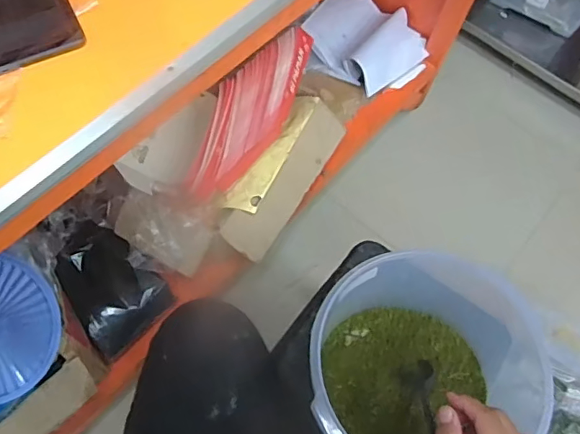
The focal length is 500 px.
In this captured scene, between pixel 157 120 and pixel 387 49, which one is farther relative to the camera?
pixel 387 49

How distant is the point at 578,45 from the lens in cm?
165.3

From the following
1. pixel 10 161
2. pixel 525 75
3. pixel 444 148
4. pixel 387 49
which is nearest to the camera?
pixel 10 161

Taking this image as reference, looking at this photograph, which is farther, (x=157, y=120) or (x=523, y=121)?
(x=523, y=121)

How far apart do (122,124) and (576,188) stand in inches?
69.77

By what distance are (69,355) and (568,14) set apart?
1710 millimetres

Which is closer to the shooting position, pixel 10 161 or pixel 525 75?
pixel 10 161

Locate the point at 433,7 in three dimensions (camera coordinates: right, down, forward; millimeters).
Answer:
(388, -569, 1380)

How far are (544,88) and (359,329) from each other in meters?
1.383

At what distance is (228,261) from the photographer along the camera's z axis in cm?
108.8

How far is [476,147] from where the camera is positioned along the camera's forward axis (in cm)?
195.9

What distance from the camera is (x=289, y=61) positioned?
1065 millimetres

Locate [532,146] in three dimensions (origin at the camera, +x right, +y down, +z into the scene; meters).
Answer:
(0.873, -0.255, 1.849)

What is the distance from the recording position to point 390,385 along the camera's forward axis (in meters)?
0.672

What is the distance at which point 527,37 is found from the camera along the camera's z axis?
68.72 inches

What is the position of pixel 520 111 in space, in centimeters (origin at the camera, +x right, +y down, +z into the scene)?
(81.5, -37.5, 181.2)

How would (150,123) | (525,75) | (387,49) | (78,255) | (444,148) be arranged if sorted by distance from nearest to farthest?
(150,123) → (78,255) → (387,49) → (525,75) → (444,148)

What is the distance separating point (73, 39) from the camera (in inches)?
19.90

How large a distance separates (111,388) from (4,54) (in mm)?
752

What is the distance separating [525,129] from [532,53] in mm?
262

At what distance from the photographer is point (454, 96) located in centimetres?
190.1

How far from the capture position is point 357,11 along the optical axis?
1.410 meters

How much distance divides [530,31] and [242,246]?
1.342 m
